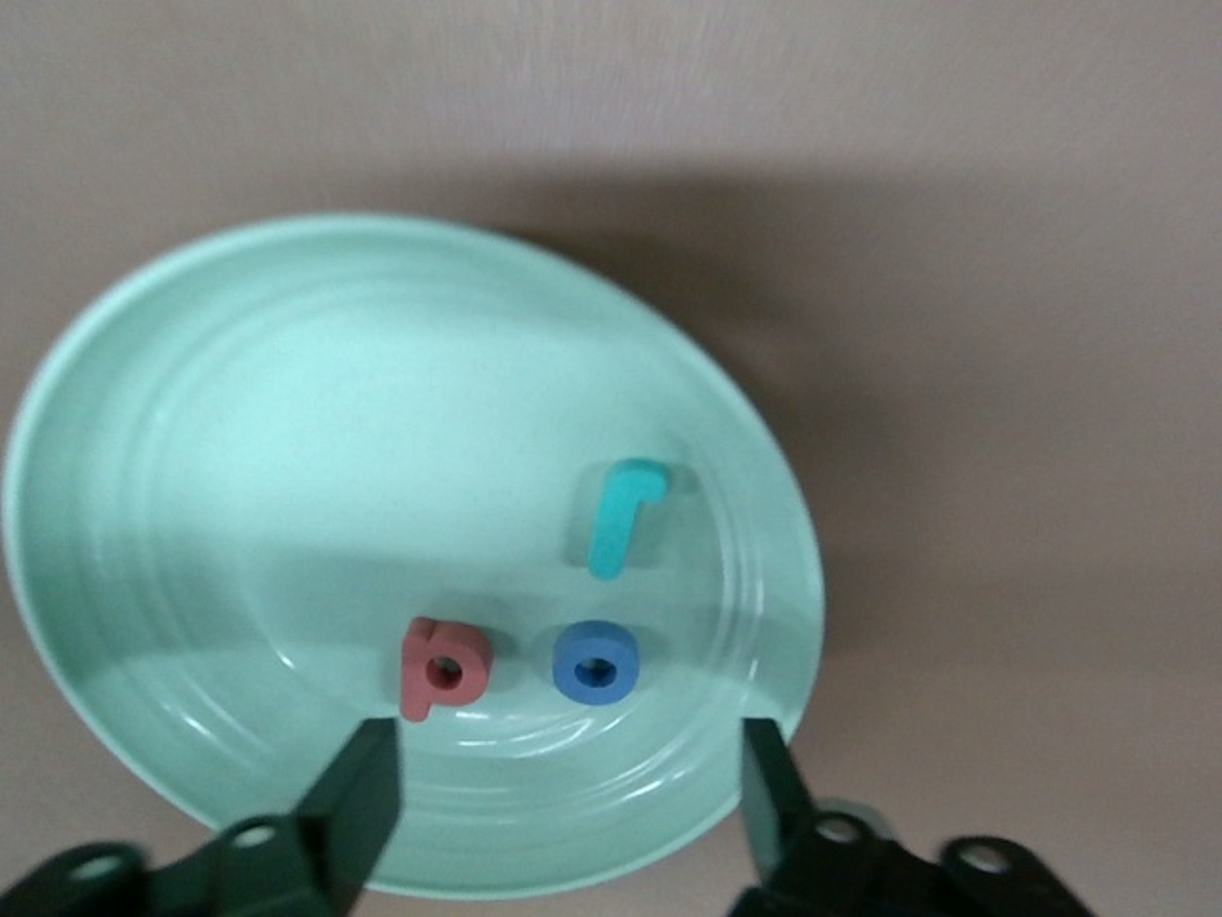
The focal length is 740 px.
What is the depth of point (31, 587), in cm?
18.1
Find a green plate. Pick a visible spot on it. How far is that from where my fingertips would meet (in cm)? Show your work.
Where the fingertips would meet: pixel (570, 746), depth ≈ 16.4 cm
Green plate: pixel (230, 421), depth ≈ 18.3 cm
Forward = object depth − fingertip depth = 18.3 − 16.4 = 1.9 cm
Right of the fingertips ≈ -8.6 cm
Down from the fingertips ≈ -7.4 cm
Straight-line distance = √(forward² + right² + down²) = √(1.9² + (-8.6)² + (-7.4)²) = 11.5 cm
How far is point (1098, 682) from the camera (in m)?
0.216
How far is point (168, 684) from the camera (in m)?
0.207
